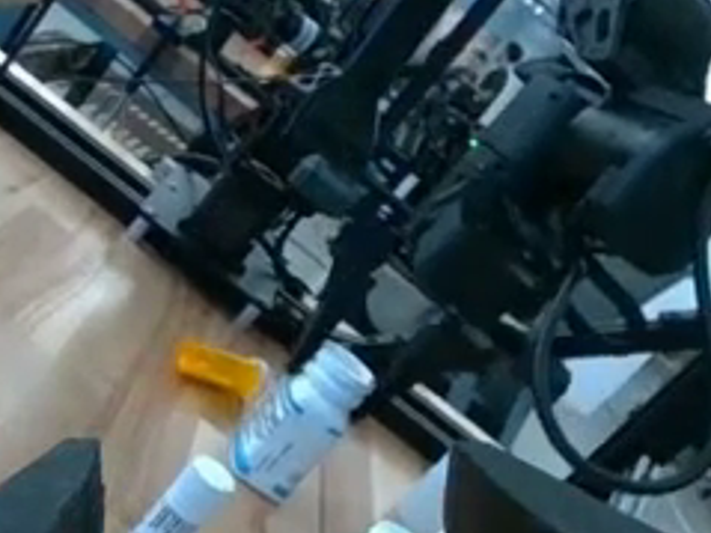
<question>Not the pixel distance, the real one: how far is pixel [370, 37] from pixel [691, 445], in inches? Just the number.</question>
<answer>15.7</answer>
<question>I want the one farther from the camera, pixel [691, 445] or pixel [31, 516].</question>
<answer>pixel [691, 445]</answer>
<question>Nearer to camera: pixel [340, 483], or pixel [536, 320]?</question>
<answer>pixel [536, 320]</answer>
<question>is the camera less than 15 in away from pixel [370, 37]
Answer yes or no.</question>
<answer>No</answer>
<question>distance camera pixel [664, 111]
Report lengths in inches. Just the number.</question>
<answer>19.8</answer>
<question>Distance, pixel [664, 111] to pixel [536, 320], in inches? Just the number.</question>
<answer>4.7</answer>
